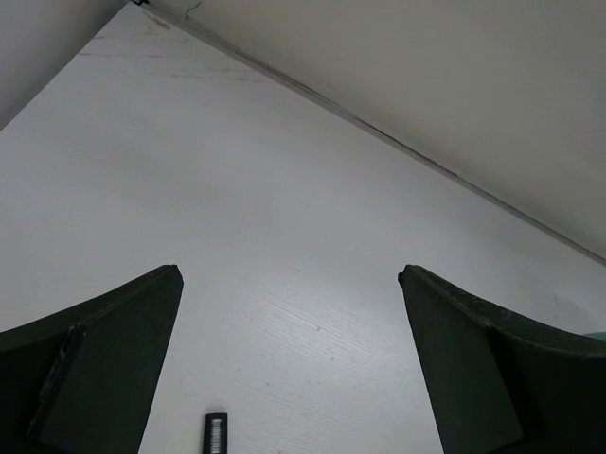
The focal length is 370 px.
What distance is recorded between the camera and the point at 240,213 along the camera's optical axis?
0.499 m

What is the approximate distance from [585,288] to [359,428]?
1.647 ft

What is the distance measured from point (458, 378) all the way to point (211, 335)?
379 mm

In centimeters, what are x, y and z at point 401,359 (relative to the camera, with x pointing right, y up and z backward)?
(13.0, -17.3, -50.0)

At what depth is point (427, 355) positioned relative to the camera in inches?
4.82

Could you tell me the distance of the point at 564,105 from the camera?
488mm

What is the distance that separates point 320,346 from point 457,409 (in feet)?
1.268

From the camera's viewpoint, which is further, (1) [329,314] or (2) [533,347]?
(1) [329,314]

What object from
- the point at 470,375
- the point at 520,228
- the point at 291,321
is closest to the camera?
the point at 470,375

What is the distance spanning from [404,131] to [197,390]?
50.0 cm

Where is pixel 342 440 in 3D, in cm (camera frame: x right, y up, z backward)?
(4.4, -25.0, -44.1)

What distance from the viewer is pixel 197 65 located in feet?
1.832

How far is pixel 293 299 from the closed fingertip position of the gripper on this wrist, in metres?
0.340

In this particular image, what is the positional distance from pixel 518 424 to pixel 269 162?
0.499 meters

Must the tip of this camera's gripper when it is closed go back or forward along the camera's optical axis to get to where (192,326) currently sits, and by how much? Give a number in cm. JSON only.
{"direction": "forward", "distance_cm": 28.3}

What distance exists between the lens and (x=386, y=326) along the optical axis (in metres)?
0.510

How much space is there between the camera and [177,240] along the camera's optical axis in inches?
18.13

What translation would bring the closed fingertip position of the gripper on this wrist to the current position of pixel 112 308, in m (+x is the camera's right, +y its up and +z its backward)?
(-0.046, -0.004, 0.051)

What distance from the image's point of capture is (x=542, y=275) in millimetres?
634

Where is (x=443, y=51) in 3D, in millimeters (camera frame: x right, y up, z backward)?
(182, 239, -485)

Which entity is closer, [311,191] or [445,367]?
[445,367]

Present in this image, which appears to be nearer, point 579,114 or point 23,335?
point 23,335

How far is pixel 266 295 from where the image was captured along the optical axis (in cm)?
47.2

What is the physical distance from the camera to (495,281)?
59.7 cm

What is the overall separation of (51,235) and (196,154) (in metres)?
0.199

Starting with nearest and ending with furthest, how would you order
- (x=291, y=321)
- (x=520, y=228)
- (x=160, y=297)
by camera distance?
1. (x=160, y=297)
2. (x=291, y=321)
3. (x=520, y=228)

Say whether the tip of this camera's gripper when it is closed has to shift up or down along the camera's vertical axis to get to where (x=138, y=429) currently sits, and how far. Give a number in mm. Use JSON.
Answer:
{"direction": "down", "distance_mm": 45}
